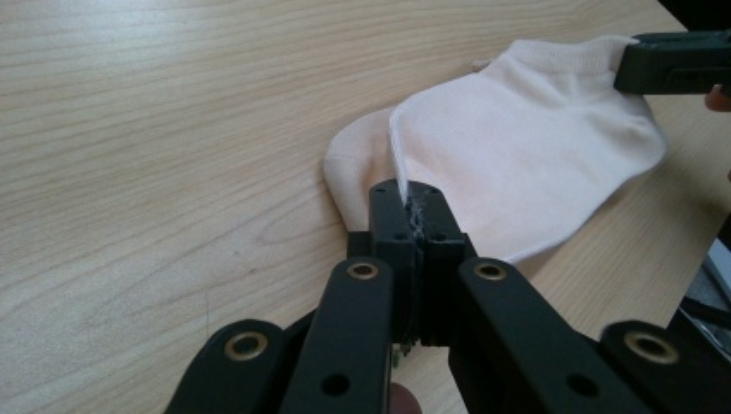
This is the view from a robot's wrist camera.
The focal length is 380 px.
Q: How far from the camera would you say pixel [633, 112] is?
A: 19.2 cm
Q: Please tell me the depth of the sock at pixel [518, 147] as seen from the camera.
A: 16.9 cm
Q: Estimate the distance from the camera to pixel [273, 116].
A: 15.0 cm
Q: What depth does the camera see pixel [233, 152] at?
A: 13.5 cm
Q: distance from camera to pixel [511, 295]?
A: 6.6 cm
